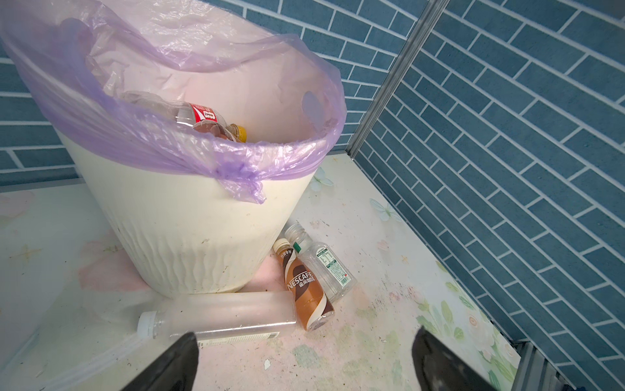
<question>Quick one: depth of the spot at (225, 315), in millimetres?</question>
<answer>299mm.</answer>
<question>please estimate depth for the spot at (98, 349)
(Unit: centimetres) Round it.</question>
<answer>28cm.</answer>
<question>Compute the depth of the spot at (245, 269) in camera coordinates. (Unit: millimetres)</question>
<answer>306mm.</answer>
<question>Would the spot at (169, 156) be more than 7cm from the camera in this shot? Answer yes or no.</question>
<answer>Yes.</answer>
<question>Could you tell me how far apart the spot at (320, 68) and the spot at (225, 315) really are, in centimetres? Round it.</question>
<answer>32cm.</answer>
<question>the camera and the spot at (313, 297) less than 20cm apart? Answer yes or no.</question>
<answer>No.</answer>
